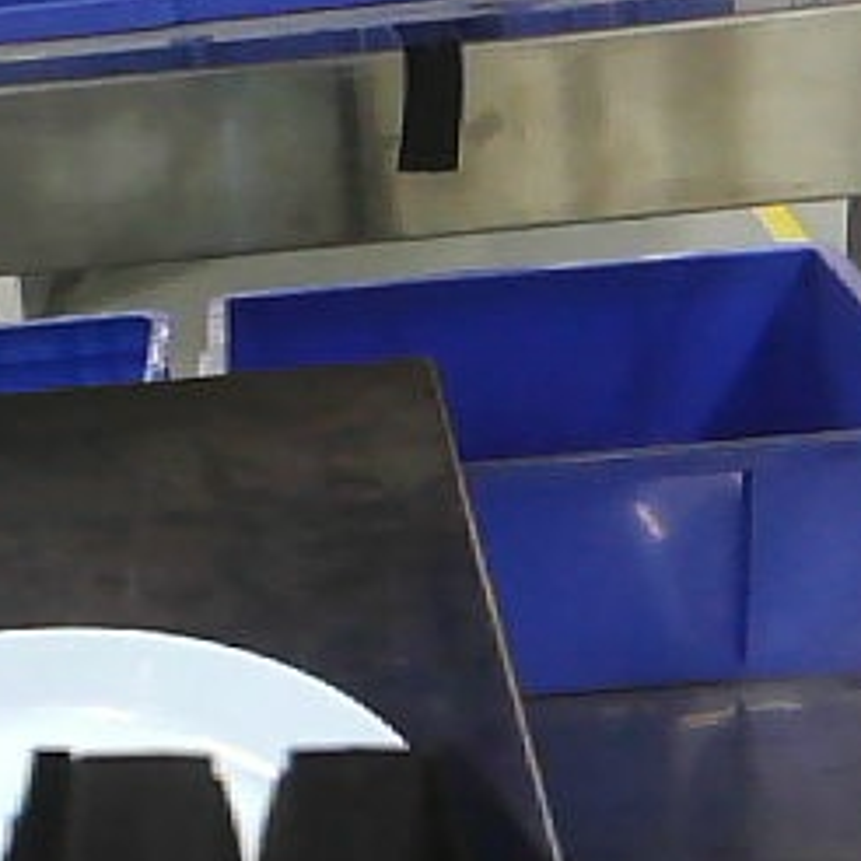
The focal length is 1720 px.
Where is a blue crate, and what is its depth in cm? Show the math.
Pixel: (698, 376)
Endpoints: (603, 262), (636, 684)
Size in pixels = √((636 - 603)² + (684 - 262)²) = 423 px
True size ≈ 27.3 cm
Distance = focal length · true size / size in pixels = 1720 · 27.3 / 423 = 111.0 cm
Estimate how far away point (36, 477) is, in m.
0.514
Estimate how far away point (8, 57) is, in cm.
62.9
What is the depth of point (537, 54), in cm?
51.6
